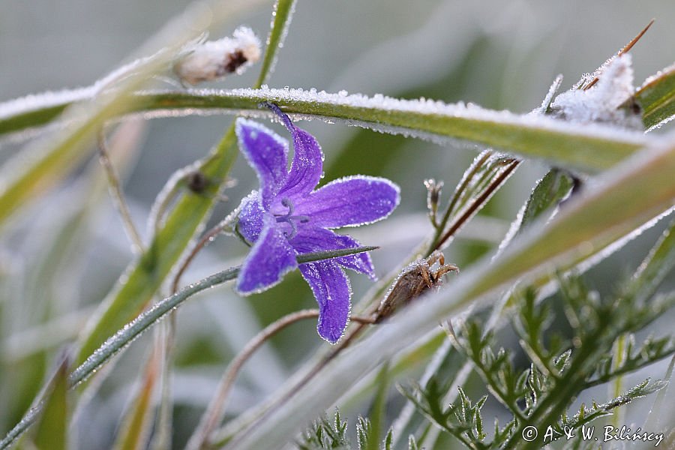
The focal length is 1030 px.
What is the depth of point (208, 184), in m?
0.150
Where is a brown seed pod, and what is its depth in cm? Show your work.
Position in the image: (414, 284)
Edges: (374, 319), (445, 259)
Apparent span = sqrt((445 - 374)^2 + (319 - 259)^2) = 93 px
Physical span: about 1.1 cm
Depth = focal length * physical span / apparent span = 1030 * 1.1 / 93 = 12.2 cm
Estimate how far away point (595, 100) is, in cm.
11.7
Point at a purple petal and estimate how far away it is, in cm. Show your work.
Position in the image: (349, 202)
Edges: (295, 211), (398, 193)
Apparent span = sqrt((398 - 295)^2 + (211 - 193)^2) = 105 px
Physical span: about 1.3 cm
Depth = focal length * physical span / apparent span = 1030 * 1.3 / 105 = 12.8 cm
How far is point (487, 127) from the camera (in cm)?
11.2
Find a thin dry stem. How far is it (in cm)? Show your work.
Position in the image: (118, 194)
Edges: (98, 134), (139, 253)
Apparent span = sqrt((139 - 98)^2 + (253 - 134)^2) = 126 px
Physical span: about 1.8 cm
Depth = focal length * physical span / apparent span = 1030 * 1.8 / 126 = 14.7 cm
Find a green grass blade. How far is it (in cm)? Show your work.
Position in the image: (426, 123)
Edges: (141, 93), (643, 145)
Apparent span = sqrt((643 - 141)^2 + (145 - 93)^2) = 505 px
Physical span: about 5.7 cm
Depth = focal length * physical span / apparent span = 1030 * 5.7 / 505 = 11.6 cm
